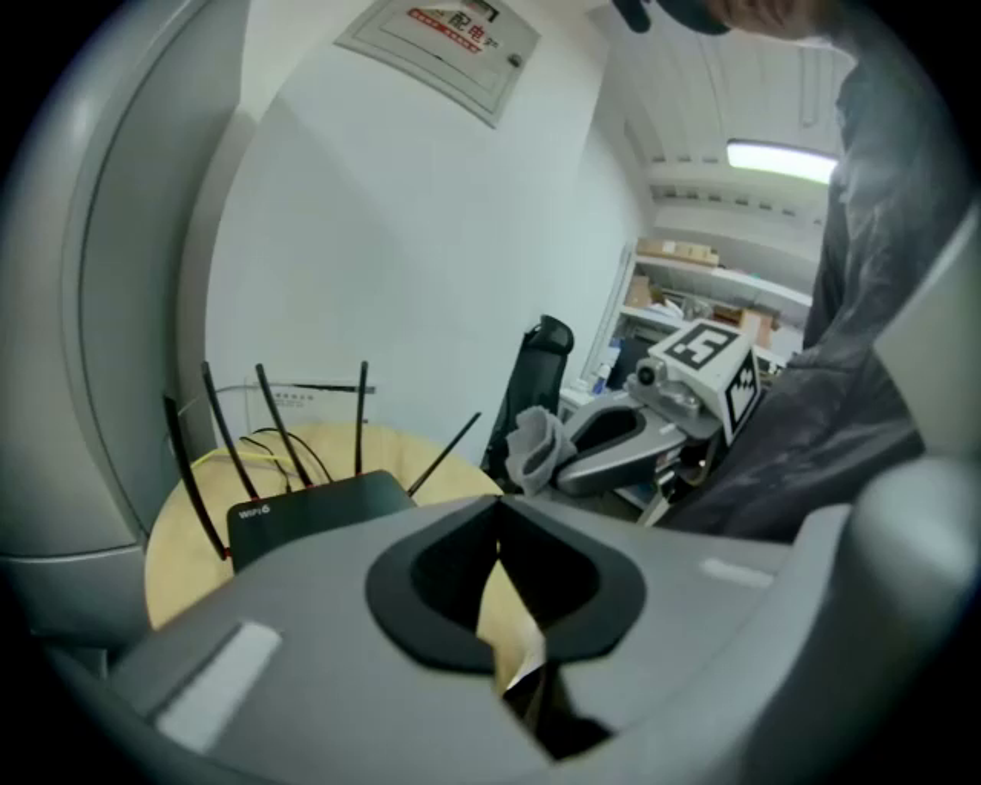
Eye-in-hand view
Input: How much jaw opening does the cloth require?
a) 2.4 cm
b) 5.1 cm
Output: b
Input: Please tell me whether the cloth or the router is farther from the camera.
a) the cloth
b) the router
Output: b
